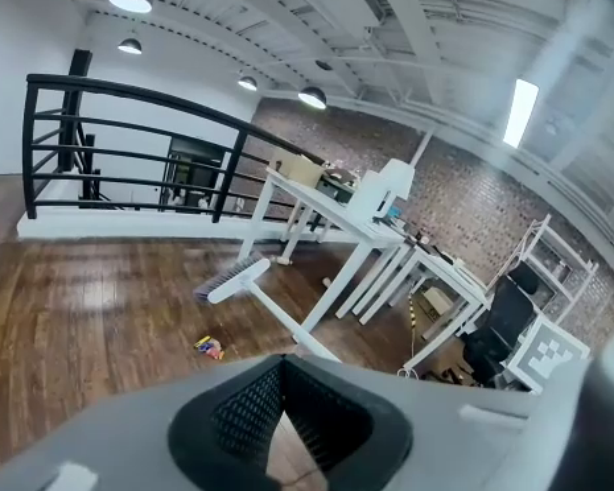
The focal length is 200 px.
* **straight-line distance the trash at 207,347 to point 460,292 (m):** 1.54
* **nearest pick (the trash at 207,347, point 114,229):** trash at 207,347
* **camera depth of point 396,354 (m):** 1.45
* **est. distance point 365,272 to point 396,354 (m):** 1.30
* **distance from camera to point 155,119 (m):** 3.57
